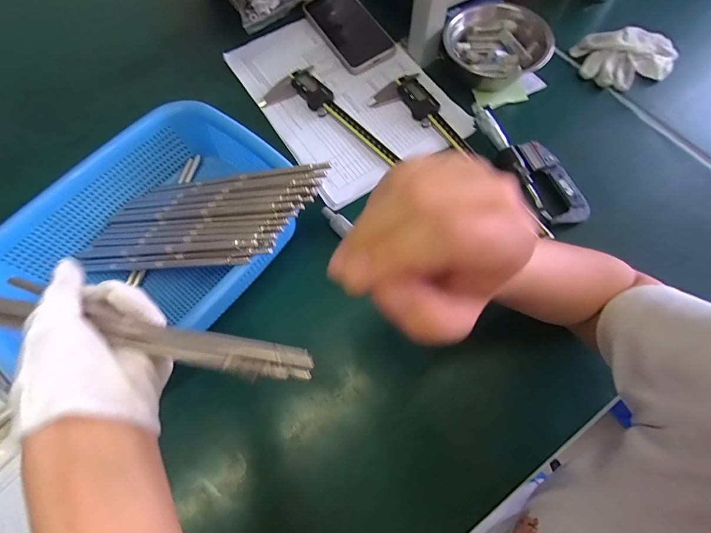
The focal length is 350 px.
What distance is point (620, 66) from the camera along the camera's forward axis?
0.44 meters

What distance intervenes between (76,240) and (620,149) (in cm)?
65.8

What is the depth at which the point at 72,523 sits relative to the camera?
16.1 cm

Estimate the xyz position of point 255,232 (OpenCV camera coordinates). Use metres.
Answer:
(-0.090, -0.031, 0.315)

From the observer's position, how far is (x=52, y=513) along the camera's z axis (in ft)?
0.53

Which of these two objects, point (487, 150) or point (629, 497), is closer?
point (629, 497)

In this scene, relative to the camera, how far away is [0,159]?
50.1 cm

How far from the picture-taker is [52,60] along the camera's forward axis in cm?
56.7

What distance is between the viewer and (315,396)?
0.33m

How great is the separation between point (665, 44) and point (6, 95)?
3.114 feet

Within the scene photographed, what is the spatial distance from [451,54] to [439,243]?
0.40m

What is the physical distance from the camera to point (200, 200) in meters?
0.35

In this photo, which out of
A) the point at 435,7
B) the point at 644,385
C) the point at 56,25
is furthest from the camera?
the point at 56,25

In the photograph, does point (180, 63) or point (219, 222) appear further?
point (180, 63)

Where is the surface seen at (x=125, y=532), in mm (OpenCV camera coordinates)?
(-110, 127, 167)

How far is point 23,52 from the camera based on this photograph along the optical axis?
546mm

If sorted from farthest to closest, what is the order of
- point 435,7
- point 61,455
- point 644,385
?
1. point 435,7
2. point 644,385
3. point 61,455

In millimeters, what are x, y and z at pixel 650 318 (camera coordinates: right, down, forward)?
(203, 36, 240)

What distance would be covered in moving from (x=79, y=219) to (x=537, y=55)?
56.8 centimetres

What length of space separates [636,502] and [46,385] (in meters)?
0.32

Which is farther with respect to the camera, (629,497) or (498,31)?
(498,31)

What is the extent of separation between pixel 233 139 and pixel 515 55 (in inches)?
13.76

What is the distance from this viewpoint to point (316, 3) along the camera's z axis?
53.2 centimetres
